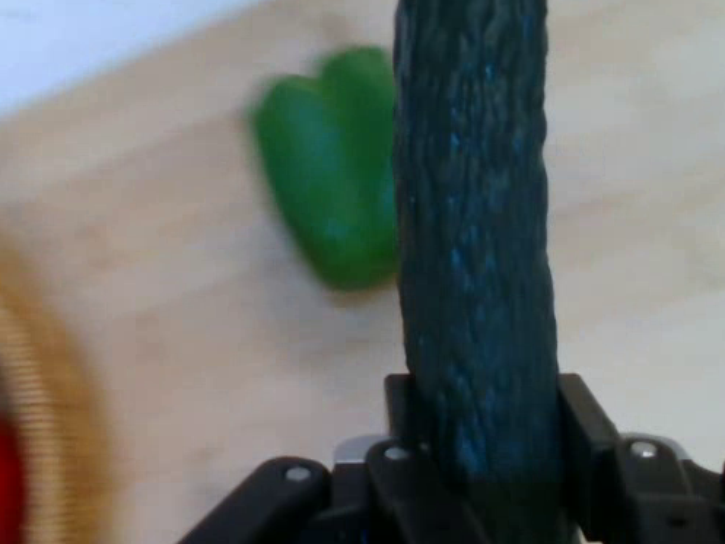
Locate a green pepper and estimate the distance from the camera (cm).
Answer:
x=330, y=185, 30.2 cm
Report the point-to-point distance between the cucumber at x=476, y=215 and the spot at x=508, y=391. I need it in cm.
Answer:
3.1
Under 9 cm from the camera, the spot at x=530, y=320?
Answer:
no
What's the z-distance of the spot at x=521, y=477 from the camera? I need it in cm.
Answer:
15.3
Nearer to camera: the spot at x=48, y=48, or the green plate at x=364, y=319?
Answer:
can't see any green plate
